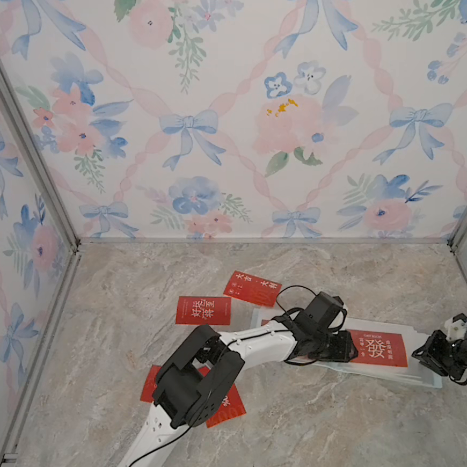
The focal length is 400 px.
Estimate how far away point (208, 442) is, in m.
0.859
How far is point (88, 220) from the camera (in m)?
1.213
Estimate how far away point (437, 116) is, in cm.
96.3
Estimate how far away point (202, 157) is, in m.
1.050
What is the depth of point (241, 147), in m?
1.036
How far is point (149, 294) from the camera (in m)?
1.106
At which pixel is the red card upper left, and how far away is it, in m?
(189, 308), 1.065 m
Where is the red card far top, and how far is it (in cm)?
(252, 288), 111.4 cm
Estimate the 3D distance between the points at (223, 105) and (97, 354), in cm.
67.3
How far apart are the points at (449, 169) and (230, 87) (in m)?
0.617
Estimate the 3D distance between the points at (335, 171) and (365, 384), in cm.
56.1
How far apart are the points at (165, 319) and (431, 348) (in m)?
0.642
